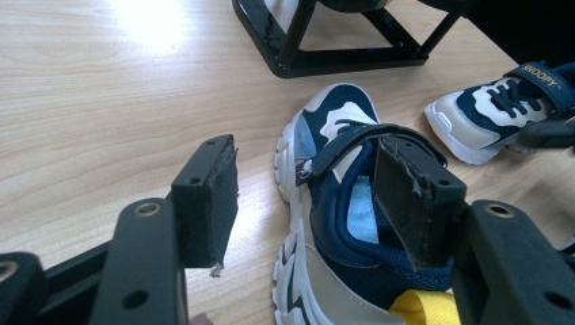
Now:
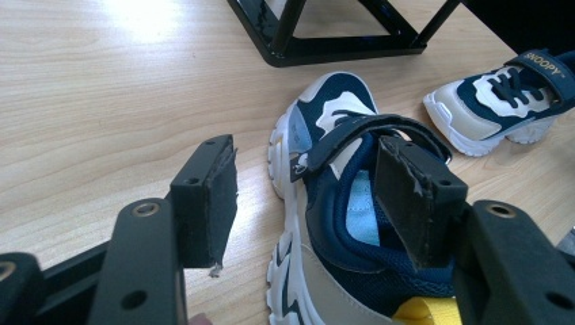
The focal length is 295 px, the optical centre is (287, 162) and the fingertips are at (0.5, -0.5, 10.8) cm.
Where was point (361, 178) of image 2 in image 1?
[362, 183]
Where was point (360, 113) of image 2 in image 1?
[362, 122]
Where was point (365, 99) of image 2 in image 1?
[367, 109]
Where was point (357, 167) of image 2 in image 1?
[357, 172]
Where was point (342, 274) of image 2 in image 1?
[342, 269]
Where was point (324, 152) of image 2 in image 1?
[327, 159]
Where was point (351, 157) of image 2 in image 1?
[352, 163]
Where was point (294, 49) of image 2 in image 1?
[300, 61]
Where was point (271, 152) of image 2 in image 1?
[278, 158]
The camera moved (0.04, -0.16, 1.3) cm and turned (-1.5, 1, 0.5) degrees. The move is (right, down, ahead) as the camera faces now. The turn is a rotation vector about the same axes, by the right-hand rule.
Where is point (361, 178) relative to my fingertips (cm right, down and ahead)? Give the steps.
Match in image 1: (362, 183)
Lens distortion: small
Without the rotation = (362, 183) rotated by (1.5, -1, -0.5) degrees = (357, 175)
Disparity in x = 357 - 361 = -4 px, too small to triangulate
Depth by eye ~ 18.4 cm
Right of the camera = (x - centre x) * depth / focal length = (361 - 287) * 18.4 / 295 = 4.6 cm
Down from the camera = (y - centre y) * depth / focal length = (178 - 162) * 18.4 / 295 = 1.0 cm
From the fingertips = (right, down, depth) - fingertips = (4.6, 1.0, 18.4) - (0.5, -0.5, 10.8) = (4.1, 1.5, 7.6) cm
Between the fingers? no
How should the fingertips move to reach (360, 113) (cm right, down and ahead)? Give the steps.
Match in image 1: (362, 122)
Lens distortion: small
Without the rotation = (362, 122) rotated by (1.5, -1, -0.5) degrees = (356, 114)
Disparity in x = 356 - 360 = -4 px, too small to triangulate
Depth by eye ~ 21.9 cm
Right of the camera = (x - centre x) * depth / focal length = (360 - 287) * 21.9 / 295 = 5.4 cm
Down from the camera = (y - centre y) * depth / focal length = (113 - 162) * 21.9 / 295 = -3.6 cm
From the fingertips = (right, down, depth) - fingertips = (5.4, -3.6, 21.9) - (0.5, -0.5, 10.8) = (4.9, -3.1, 11.1) cm
Between the fingers? no
